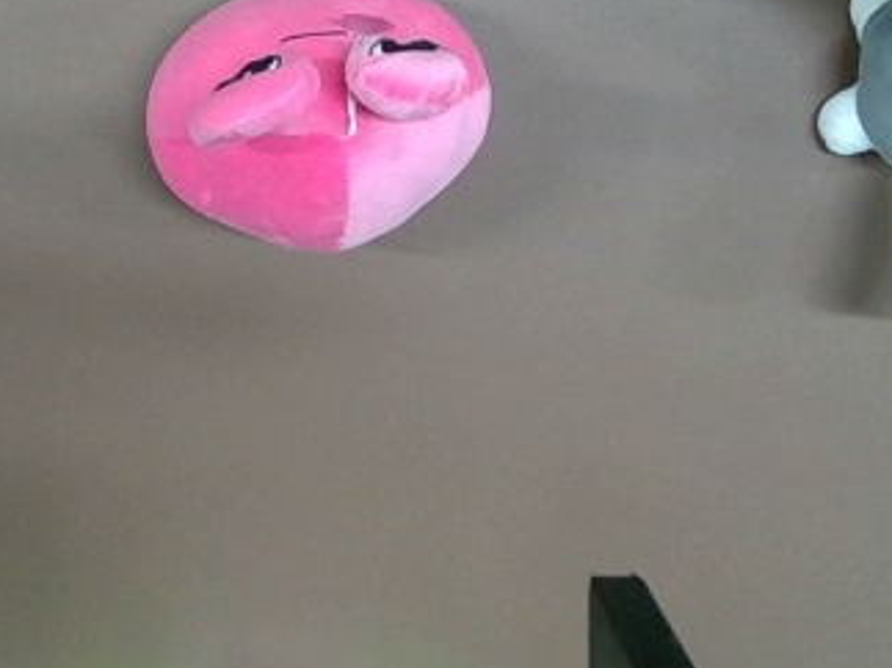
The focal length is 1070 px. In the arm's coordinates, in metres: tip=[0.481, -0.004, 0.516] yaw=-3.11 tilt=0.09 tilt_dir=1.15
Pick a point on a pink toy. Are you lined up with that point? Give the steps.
Pink toy: pixel (318, 106)
Where the gripper would land: (348, 172)
Offset right in the picture ≈ -0.013 m
Offset up in the picture ≈ 0.034 m
Picture right, in the arm's axes = (cos(yaw), sin(yaw)) = (cos(-3.11), sin(-3.11)) = (-1.000, -0.032)
Picture up, in the arm's axes = (-sin(yaw), cos(yaw)) = (0.032, -1.000)
Move = offset right * picture right + offset up * picture up = -0.013 * (-1.000, -0.032) + 0.034 * (0.032, -1.000) = (0.014, -0.034) m
Target = tip + move = (0.481, -0.004) + (0.014, -0.034) = (0.495, -0.038) m
Distance to move = sqrt(0.014^2 + (-0.034)^2) = 0.037 m
Lined up (within 0.02 m)? 0.037 >= 0.02, so no
